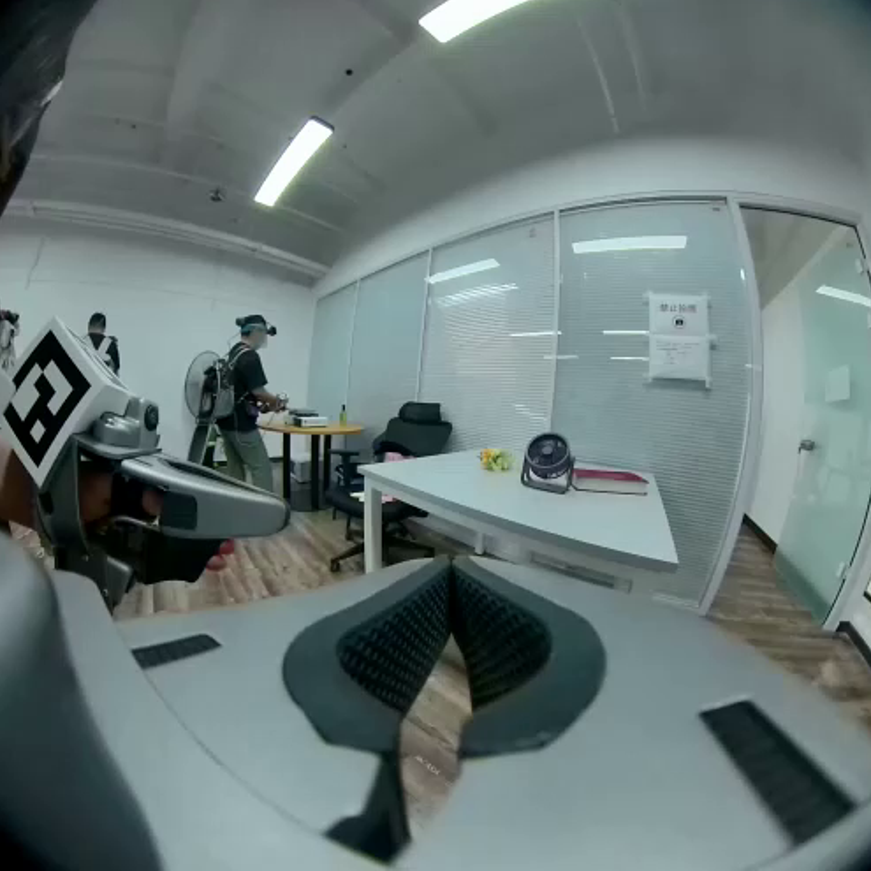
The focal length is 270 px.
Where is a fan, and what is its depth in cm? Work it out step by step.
Location: (548, 463)
Edges: (525, 457), (572, 466)
Apparent span = √((572 - 525)² + (466 - 457)²) = 48 px
True span ≈ 15.8 cm
Depth = focal length · true span / apparent span = 270 · 15.8 / 48 = 88.9 cm
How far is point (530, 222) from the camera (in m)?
1.584
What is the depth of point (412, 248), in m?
2.266
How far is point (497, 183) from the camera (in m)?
1.720
